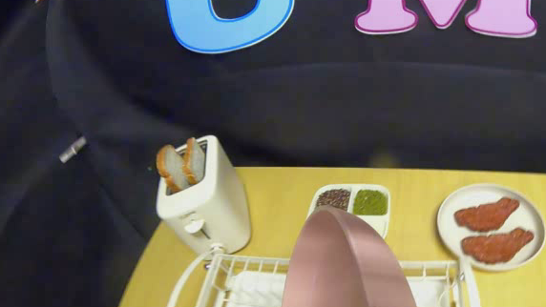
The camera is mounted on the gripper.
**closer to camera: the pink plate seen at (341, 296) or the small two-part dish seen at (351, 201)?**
the pink plate

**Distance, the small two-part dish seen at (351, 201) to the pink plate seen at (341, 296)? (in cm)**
about 41.1 cm

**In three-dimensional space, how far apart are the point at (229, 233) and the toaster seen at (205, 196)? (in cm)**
about 9.8 cm

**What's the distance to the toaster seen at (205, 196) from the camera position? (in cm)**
about 50.6 cm

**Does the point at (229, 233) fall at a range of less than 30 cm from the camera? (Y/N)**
N

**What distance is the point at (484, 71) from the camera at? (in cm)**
about 51.1 cm

